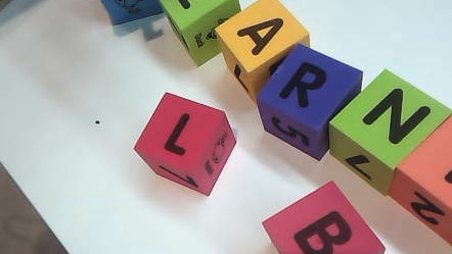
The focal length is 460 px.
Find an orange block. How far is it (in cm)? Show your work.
Location: (261, 35)
Opposite edges: (230, 69), (290, 13)
Size in pixels = √((290 − 230)² + (69 − 13)²) = 82 px
Actual size ≈ 5.9 cm
Distance = focal length × actual size / size in pixels = 460 × 5.9 / 82 = 33.1 cm
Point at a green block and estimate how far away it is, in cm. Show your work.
Location: (381, 127)
Opposite edges: (350, 168), (415, 87)
Size in pixels = √((415 − 350)² + (168 − 87)²) = 104 px
Actual size ≈ 6.5 cm
Distance = focal length × actual size / size in pixels = 460 × 6.5 / 104 = 28.8 cm
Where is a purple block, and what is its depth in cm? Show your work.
Location: (311, 86)
Opposite edges: (283, 140), (329, 57)
Size in pixels = √((329 − 283)² + (140 − 57)²) = 95 px
Actual size ≈ 6.6 cm
Distance = focal length × actual size / size in pixels = 460 × 6.6 / 95 = 32.0 cm
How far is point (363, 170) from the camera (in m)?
0.317
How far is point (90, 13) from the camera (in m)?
0.467
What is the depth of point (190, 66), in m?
0.408
